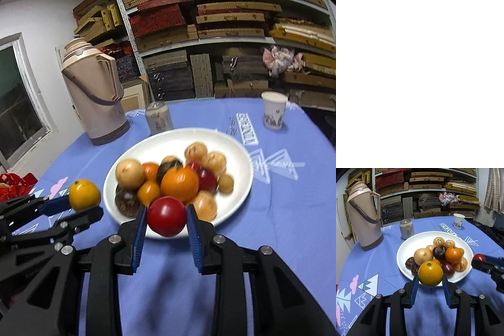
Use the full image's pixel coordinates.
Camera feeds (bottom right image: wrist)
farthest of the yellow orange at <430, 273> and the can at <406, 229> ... the can
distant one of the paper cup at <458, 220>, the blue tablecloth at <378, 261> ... the paper cup
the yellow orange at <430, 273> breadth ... 0.035 m
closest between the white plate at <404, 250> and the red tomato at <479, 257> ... the red tomato
